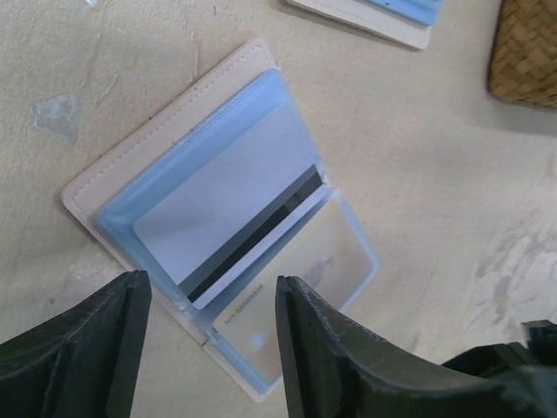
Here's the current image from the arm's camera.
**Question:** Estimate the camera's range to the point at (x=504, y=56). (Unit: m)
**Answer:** Close to 0.279 meters.

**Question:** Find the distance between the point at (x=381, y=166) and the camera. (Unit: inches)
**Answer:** The point at (x=381, y=166) sits about 10.0 inches away.

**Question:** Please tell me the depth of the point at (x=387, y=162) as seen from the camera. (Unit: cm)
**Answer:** About 25.6 centimeters from the camera.

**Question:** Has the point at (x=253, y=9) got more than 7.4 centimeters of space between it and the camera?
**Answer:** yes

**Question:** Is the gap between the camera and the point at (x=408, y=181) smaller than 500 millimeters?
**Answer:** yes

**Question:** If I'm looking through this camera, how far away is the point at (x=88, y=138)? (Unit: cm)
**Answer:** 15.2 centimeters, roughly.

